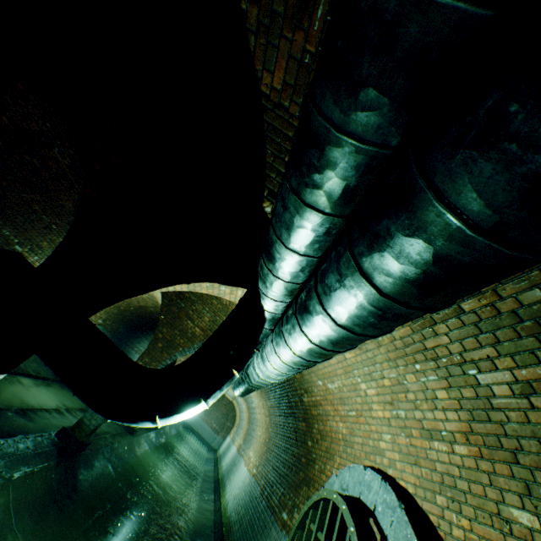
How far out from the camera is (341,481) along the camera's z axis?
409cm

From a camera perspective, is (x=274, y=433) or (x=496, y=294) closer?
(x=496, y=294)

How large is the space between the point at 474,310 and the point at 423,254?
1.55 m

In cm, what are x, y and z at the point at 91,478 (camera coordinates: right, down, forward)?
(-428, 498, 647)

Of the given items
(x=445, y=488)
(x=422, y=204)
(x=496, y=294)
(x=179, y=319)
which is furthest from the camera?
(x=179, y=319)

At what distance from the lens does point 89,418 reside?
6.52 meters

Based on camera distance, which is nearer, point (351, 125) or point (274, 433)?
point (351, 125)

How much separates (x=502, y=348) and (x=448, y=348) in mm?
452

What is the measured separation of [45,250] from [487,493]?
10.7m

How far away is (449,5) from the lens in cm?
80

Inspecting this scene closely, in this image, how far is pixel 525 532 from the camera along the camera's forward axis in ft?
6.29

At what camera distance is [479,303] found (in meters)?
2.01

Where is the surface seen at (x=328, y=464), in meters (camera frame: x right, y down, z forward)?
(1.10, 3.69, 5.14)

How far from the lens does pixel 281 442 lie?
8.76 meters

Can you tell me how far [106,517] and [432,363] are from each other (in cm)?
790

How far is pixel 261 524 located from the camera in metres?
6.62

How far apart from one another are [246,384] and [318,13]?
6.09m

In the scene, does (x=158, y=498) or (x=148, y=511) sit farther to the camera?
(x=158, y=498)

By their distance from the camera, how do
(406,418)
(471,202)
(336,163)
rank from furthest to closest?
(406,418) > (336,163) > (471,202)

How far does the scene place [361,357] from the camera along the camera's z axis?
3707 mm

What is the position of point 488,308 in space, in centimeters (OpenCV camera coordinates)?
(159, 28, 198)

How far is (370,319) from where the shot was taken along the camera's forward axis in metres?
1.45

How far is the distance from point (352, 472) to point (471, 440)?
217 cm
